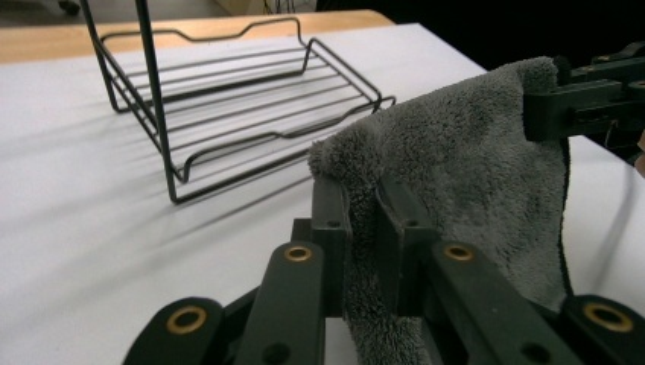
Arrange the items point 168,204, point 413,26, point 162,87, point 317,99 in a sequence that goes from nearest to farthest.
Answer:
1. point 168,204
2. point 162,87
3. point 317,99
4. point 413,26

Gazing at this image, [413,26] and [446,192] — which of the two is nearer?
[446,192]

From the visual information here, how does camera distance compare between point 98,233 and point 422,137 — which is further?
point 98,233

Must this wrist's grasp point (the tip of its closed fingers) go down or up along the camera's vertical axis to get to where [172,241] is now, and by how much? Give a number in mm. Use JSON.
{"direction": "down", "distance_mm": 29}

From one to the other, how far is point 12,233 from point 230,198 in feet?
0.401

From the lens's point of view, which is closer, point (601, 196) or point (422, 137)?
point (422, 137)

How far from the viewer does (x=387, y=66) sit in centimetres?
45.2

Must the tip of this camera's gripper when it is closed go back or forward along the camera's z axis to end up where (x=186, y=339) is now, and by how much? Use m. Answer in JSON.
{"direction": "back", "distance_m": 0.060}

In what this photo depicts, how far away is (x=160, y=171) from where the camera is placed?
240 millimetres

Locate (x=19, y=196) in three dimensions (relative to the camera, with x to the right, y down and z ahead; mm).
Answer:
(-186, 9, 200)

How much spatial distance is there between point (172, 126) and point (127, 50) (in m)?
0.151

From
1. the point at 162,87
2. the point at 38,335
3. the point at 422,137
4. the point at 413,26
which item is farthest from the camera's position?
the point at 413,26

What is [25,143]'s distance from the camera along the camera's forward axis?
0.225 meters

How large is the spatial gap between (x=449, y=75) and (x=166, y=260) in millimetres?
453

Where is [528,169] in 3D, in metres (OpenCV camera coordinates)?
(0.100, -0.006, 0.160)

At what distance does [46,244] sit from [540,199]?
0.267m

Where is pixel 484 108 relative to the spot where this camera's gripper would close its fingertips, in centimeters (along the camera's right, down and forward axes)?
(6.4, -4.1, 3.6)

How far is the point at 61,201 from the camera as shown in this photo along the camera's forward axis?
205 mm

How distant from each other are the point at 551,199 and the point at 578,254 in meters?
0.187

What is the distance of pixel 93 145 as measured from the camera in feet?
0.786

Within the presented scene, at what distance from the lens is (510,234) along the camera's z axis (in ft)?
0.517

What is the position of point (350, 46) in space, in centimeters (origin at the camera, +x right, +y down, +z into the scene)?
(3.9, -19.3, 46.6)

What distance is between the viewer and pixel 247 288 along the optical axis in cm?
19.9

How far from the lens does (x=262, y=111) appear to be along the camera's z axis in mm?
316

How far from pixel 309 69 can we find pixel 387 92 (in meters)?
0.098

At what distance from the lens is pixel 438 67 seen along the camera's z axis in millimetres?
494

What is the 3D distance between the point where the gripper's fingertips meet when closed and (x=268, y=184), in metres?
0.153
